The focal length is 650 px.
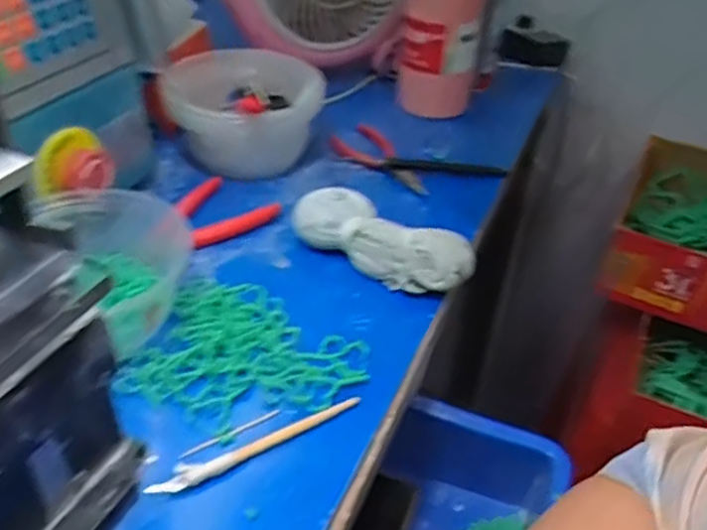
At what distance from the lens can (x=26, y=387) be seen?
10.11 inches

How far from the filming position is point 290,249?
1.624 feet

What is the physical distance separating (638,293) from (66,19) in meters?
0.620

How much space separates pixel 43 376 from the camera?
0.265 meters

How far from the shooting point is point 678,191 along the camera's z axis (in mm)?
876

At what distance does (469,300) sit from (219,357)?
2.178 feet

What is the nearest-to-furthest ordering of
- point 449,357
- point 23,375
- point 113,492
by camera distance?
point 23,375
point 113,492
point 449,357

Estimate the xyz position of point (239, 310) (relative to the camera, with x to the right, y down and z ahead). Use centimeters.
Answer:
(-7.6, 3.0, 43.1)

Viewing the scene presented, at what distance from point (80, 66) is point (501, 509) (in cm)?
44.0

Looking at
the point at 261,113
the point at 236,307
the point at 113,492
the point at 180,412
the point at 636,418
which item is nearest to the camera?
the point at 113,492

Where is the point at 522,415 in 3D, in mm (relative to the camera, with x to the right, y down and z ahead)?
(299, 265, 1142)

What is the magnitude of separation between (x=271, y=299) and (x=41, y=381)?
0.628 ft

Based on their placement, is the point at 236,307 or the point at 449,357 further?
the point at 449,357

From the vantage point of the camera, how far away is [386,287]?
1.521 ft

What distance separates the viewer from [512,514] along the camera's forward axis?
47.8cm

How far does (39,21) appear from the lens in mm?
412

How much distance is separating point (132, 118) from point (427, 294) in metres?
0.273

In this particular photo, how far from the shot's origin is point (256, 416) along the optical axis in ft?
1.221

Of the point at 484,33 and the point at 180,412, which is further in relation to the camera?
the point at 484,33

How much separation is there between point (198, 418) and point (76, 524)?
0.083m

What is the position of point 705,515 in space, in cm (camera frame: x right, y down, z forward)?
(14.0, 10.0, 25.7)

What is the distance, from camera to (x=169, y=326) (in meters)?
0.412
